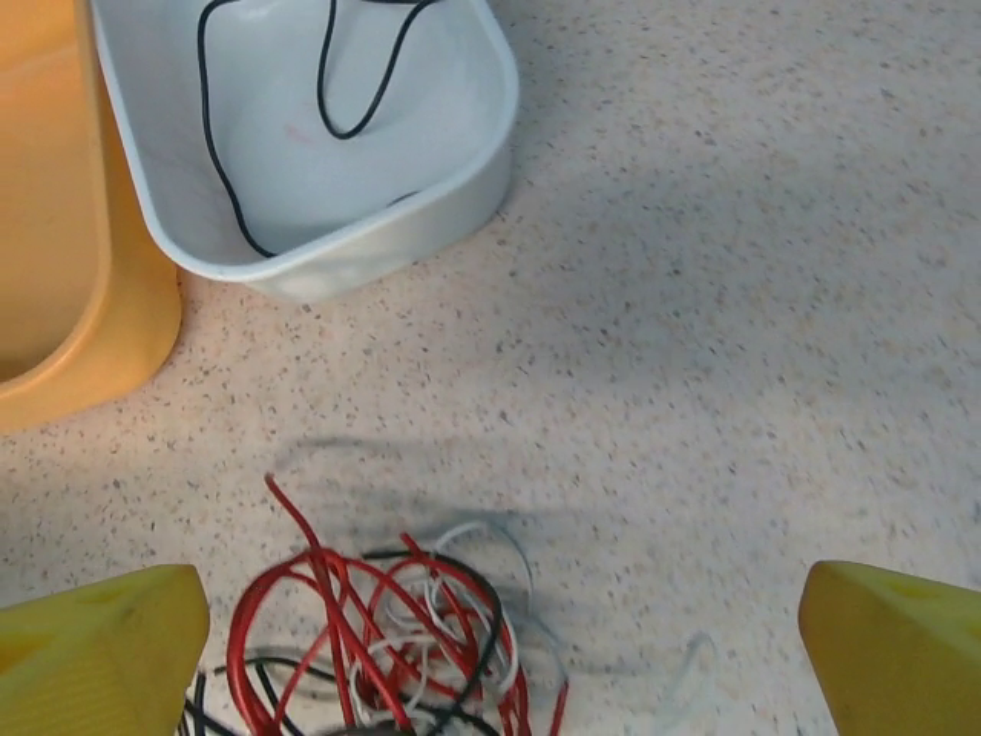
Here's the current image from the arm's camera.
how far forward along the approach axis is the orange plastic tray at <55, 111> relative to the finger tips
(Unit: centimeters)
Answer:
30.4 cm
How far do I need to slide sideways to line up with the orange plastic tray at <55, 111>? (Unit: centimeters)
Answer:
25.4 cm to the left
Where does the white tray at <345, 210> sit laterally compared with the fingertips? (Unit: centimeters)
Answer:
7.6 cm to the left
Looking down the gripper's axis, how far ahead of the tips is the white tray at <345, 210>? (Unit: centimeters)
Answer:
23.6 cm
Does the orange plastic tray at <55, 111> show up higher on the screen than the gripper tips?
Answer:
yes
